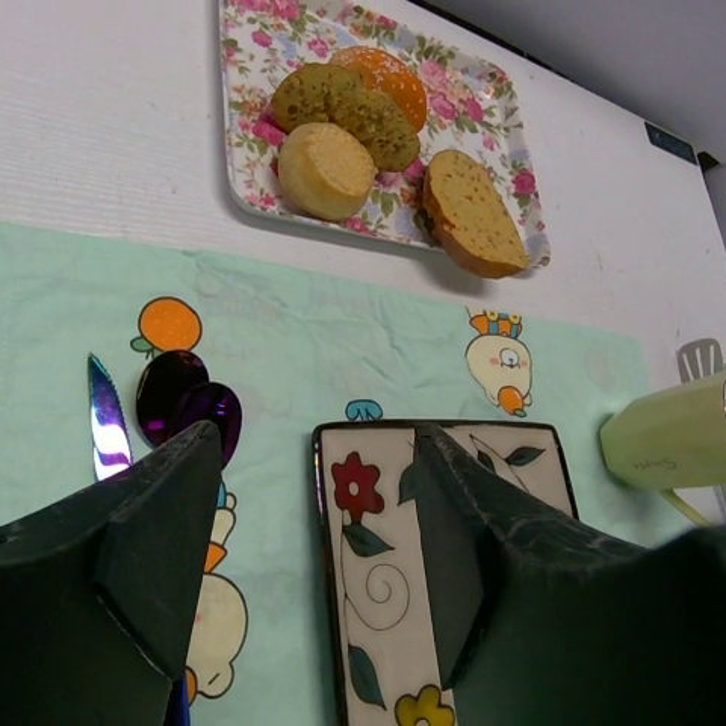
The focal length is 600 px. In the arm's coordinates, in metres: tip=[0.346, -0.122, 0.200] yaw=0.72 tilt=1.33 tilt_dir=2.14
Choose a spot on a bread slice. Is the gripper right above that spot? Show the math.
Bread slice: at (474, 227)
Where the gripper would land: (133, 524)
Offset right in the image: about 0.202 m
Offset up in the image: about 0.223 m
Image right, in the arm's axes = (cos(yaw), sin(yaw)) = (cos(0.72), sin(0.72)) = (0.752, 0.659)
Image up, in the arm's axes = (-sin(yaw), cos(yaw)) = (-0.659, 0.752)
Move = offset right * image right + offset up * image up = 0.202 * (0.752, 0.659) + 0.223 * (-0.659, 0.752) = (0.005, 0.301) m
Target = tip + move = (0.346, -0.122) + (0.005, 0.301) = (0.351, 0.179) m
Length of the move = sqrt(0.005^2 + 0.301^2) = 0.301 m
Lined up (within 0.02 m)? 0.301 >= 0.02, so no
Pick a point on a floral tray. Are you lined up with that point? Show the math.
Floral tray: at (268, 37)
Where the gripper would land: (133, 524)
Offset right in the image: about 0.044 m
Offset up in the image: about 0.352 m
Image right, in the arm's axes = (cos(yaw), sin(yaw)) = (cos(0.72), sin(0.72)) = (0.752, 0.659)
Image up, in the arm's axes = (-sin(yaw), cos(yaw)) = (-0.659, 0.752)
Move = offset right * image right + offset up * image up = 0.044 * (0.752, 0.659) + 0.352 * (-0.659, 0.752) = (-0.199, 0.294) m
Target = tip + move = (0.346, -0.122) + (-0.199, 0.294) = (0.147, 0.172) m
Length of the move = sqrt((-0.199)^2 + 0.294^2) = 0.355 m
Lined up (within 0.02 m)? 0.355 >= 0.02, so no
